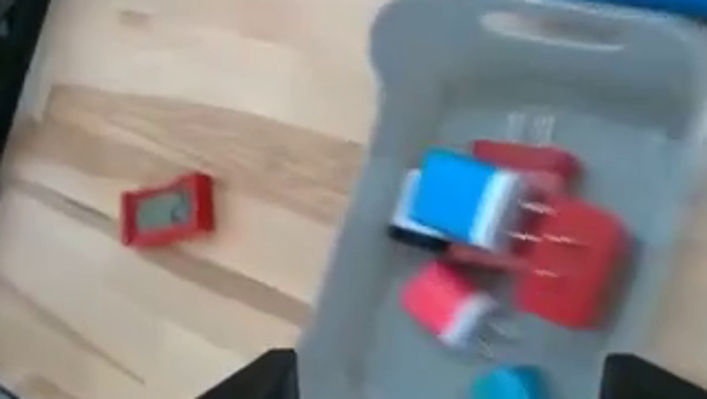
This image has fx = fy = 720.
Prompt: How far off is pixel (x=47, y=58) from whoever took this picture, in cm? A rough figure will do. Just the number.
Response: 55

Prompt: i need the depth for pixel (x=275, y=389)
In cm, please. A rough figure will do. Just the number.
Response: 9

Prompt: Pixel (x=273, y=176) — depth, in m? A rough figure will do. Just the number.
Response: 0.42

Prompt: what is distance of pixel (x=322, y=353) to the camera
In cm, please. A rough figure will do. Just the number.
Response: 33

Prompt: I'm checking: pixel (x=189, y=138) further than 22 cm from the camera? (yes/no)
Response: yes

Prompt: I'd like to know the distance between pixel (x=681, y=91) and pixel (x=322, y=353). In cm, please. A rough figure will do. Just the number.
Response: 19

